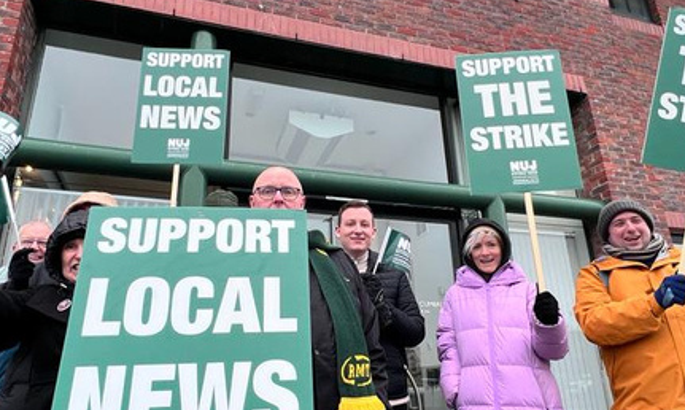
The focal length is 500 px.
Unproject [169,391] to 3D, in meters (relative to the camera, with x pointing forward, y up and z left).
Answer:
(1.36, -0.52, 0.48)

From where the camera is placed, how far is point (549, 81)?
3.01 metres

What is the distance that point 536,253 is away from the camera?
2.40m

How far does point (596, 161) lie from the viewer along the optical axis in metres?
5.52

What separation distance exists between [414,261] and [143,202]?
2.48 m

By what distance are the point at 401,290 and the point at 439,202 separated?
2135 millimetres

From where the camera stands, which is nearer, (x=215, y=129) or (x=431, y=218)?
(x=215, y=129)

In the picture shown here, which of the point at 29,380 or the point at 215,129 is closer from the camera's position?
the point at 29,380

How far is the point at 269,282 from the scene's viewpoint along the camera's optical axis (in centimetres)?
155

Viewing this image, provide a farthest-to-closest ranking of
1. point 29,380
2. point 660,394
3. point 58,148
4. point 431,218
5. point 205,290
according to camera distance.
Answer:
1. point 431,218
2. point 58,148
3. point 660,394
4. point 29,380
5. point 205,290

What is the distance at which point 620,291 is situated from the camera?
238cm

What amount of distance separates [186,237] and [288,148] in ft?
10.8

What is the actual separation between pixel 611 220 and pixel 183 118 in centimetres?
242

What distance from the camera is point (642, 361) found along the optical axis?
229 cm

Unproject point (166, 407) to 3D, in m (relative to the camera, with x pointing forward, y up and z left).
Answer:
(1.34, -0.55, 0.48)

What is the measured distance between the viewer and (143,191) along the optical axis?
4243 millimetres

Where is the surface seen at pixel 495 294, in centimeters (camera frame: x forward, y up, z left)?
(259, -47, -78)

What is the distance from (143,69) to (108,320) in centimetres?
212

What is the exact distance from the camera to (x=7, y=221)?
3.68 m

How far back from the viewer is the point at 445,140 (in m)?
5.48

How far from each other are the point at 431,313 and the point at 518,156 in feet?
7.06

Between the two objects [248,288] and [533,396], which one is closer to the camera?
[248,288]

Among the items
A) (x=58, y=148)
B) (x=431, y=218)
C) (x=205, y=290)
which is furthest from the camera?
(x=431, y=218)
